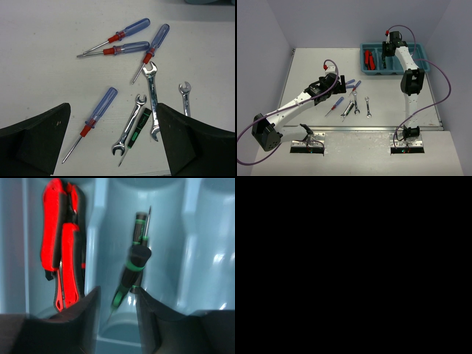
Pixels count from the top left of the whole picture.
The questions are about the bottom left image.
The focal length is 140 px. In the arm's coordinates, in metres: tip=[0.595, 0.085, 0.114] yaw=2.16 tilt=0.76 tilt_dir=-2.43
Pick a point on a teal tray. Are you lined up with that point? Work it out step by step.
Teal tray: at (206, 251)
Going straight down, the gripper lands at: (124, 275)
Error right in the picture ≈ 0.128 m
Error up in the picture ≈ 0.039 m
Picture right, in the arm's axes = (cos(yaw), sin(yaw)) = (cos(2.16), sin(2.16)) = (-0.556, 0.831)
Picture up, in the arm's axes = (-sin(yaw), cos(yaw)) = (-0.831, -0.556)
Move = error right · picture right + error up · picture up = 0.128 · (-0.556, 0.831) + 0.039 · (-0.831, -0.556) = (-0.104, 0.085) m
New position = tip + move = (0.595, 0.085) + (-0.104, 0.085) = (0.491, 0.170) m
Distance to move = √((-0.104)² + 0.085²) = 0.134 m
Lined up (within 0.02 m)? 0.134 ≥ 0.02, so no
